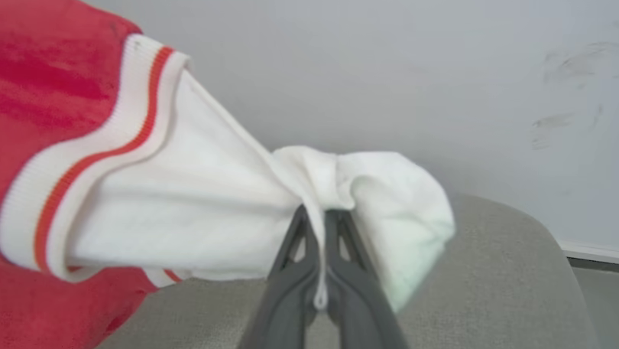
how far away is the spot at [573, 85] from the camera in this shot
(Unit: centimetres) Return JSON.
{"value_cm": 46.4}
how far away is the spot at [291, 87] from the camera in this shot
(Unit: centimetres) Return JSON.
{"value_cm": 51.5}
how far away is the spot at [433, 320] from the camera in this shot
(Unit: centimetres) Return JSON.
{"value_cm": 32.8}
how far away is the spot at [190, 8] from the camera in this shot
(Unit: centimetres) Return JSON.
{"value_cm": 44.9}
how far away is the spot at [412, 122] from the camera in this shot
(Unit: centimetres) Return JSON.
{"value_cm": 53.6}
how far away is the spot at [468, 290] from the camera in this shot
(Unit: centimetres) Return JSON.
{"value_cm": 35.3}
